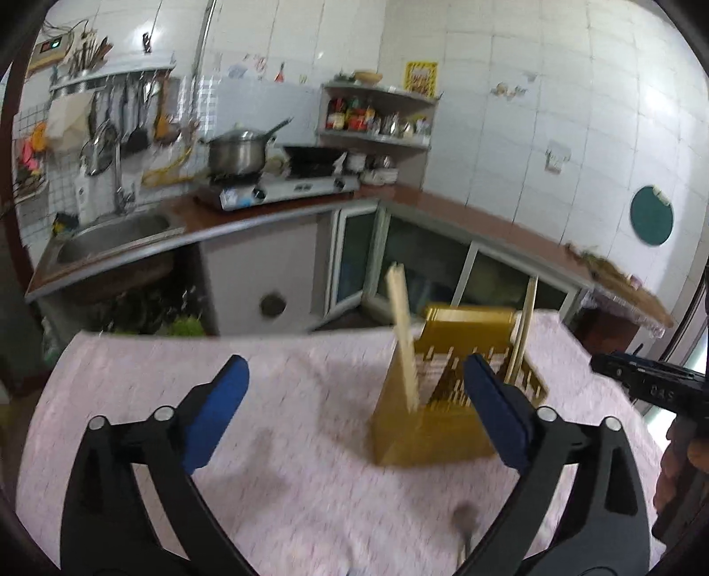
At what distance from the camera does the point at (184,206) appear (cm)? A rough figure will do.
92 centimetres
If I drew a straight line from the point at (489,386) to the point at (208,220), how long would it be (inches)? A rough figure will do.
36 inches
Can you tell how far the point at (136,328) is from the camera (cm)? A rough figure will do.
85 centimetres
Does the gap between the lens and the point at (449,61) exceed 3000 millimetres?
No
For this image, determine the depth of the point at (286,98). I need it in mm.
1283 millimetres
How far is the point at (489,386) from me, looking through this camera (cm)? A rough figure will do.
9 centimetres
